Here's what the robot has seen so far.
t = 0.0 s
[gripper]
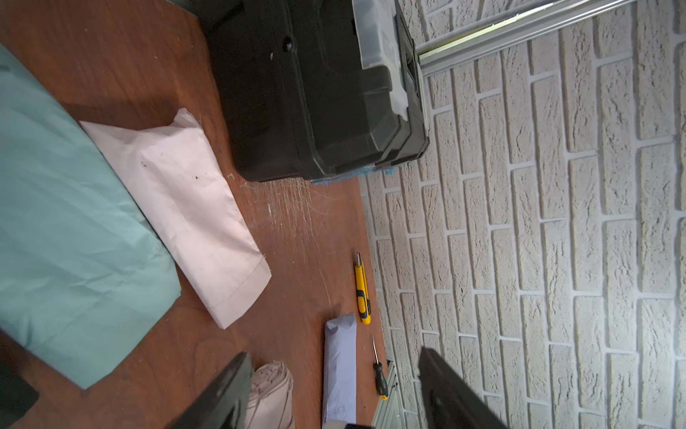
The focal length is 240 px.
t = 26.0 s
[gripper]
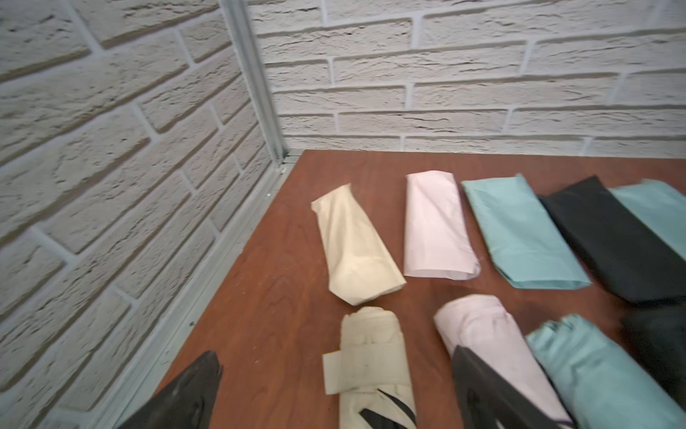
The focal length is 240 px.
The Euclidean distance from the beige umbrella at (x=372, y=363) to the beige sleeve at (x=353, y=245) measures 0.134 m.
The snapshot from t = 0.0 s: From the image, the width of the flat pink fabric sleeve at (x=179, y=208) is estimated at 0.072 m.
